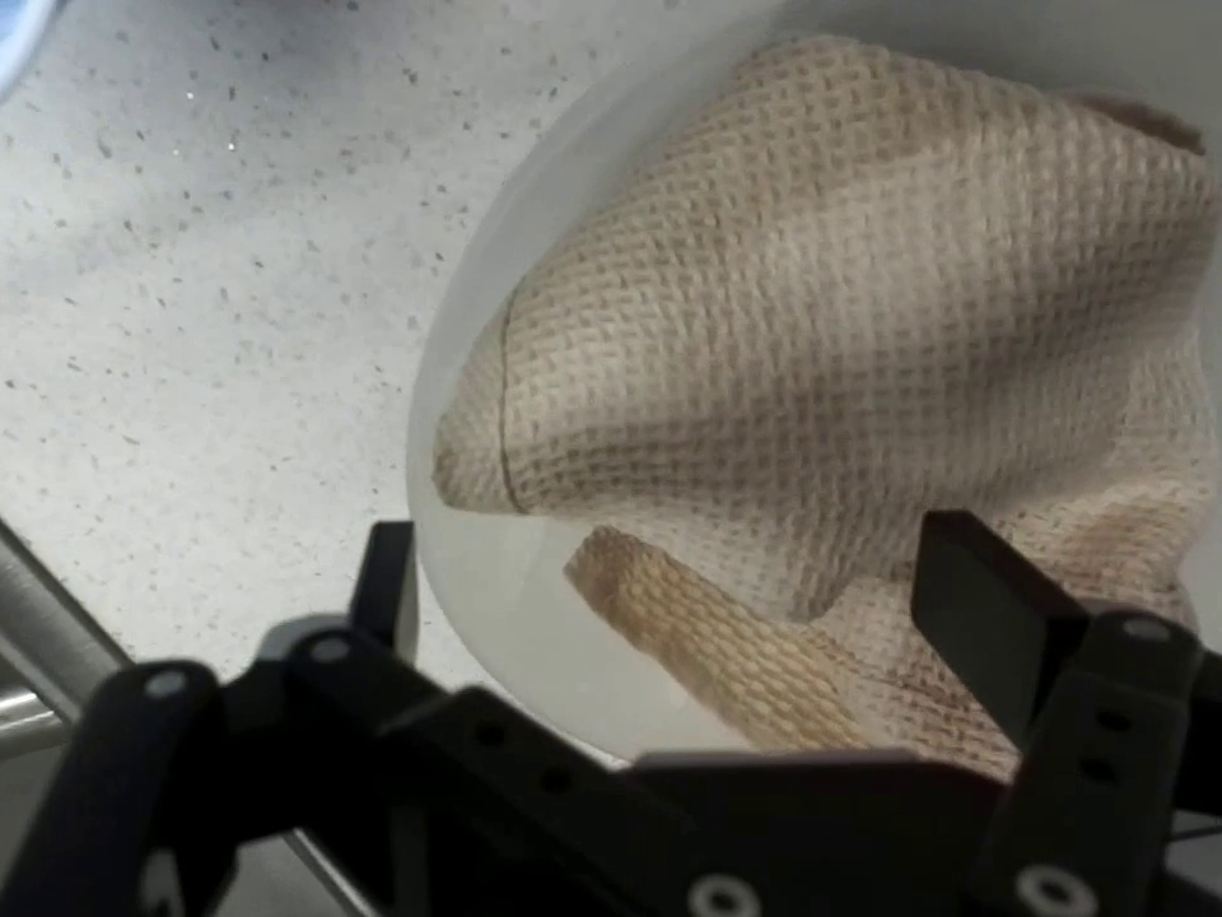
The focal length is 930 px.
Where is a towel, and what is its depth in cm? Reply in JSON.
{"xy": [854, 306], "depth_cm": 18.6}
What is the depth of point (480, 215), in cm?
24.6
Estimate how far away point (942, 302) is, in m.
0.182
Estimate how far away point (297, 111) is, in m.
0.230
